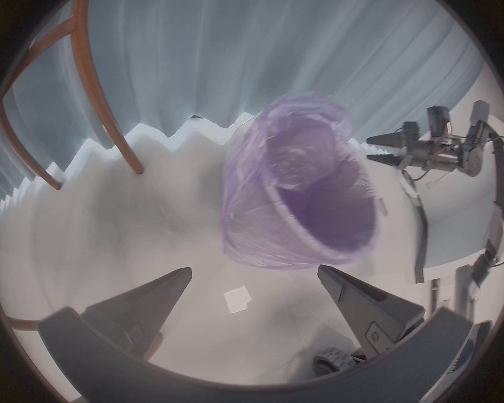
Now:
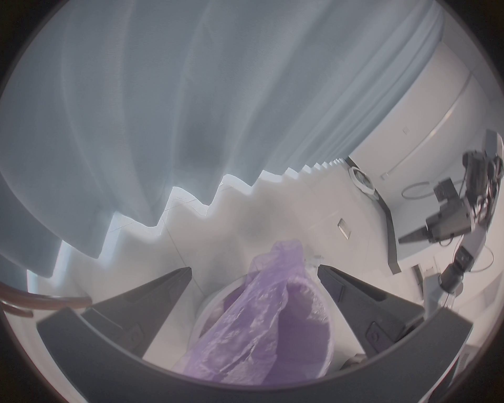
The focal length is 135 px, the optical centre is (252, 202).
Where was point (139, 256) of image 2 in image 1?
[205, 147]
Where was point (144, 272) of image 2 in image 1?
[206, 158]
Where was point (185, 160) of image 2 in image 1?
[262, 89]
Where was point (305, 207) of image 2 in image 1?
hidden
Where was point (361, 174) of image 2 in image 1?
[408, 175]
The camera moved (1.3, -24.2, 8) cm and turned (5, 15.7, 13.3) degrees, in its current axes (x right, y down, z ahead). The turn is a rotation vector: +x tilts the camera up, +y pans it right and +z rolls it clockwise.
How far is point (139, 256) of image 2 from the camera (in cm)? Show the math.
Match in image 1: (205, 147)
Lens distortion: too large to triangulate
Estimated depth ~ 28.9 cm
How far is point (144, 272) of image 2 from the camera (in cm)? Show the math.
Match in image 1: (206, 158)
Lens distortion: too large to triangulate
Estimated depth ~ 27.5 cm
